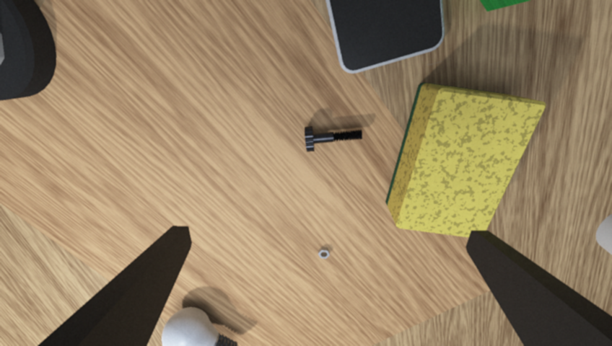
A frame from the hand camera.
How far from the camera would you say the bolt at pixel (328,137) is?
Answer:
about 20 cm
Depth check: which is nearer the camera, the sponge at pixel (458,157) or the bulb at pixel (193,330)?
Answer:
the sponge
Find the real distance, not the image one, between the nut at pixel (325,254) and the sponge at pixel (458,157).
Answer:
about 15 cm
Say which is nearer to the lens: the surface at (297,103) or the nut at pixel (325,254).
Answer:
the surface at (297,103)
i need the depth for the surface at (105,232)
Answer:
about 26 cm
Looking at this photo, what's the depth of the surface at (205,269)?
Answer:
about 28 cm
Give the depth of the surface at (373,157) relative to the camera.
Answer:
about 22 cm
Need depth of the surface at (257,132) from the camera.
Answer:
about 22 cm
